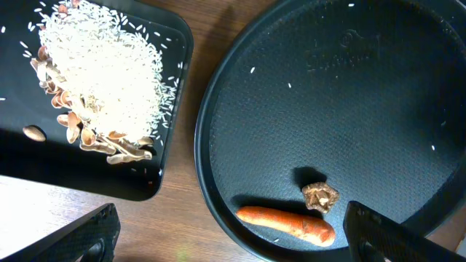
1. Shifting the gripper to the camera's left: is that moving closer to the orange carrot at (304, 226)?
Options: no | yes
no
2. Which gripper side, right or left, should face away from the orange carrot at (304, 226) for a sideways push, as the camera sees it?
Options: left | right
left
